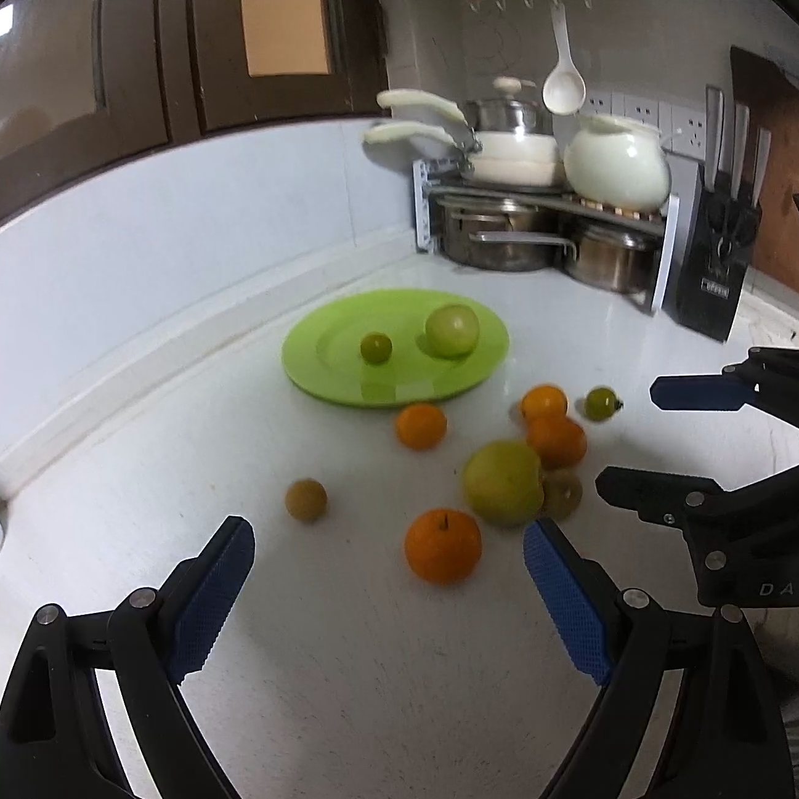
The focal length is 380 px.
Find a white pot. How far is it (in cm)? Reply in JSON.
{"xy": [613, 159], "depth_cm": 31.9}
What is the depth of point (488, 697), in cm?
14.0
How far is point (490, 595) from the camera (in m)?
0.183
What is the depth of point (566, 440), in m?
0.221
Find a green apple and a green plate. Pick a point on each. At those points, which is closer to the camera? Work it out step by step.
Green apple: pixel (453, 326), depth ≈ 32.2 cm
Green plate: pixel (323, 360), depth ≈ 35.5 cm
Depths: 32.2 < 35.5
Answer: green apple
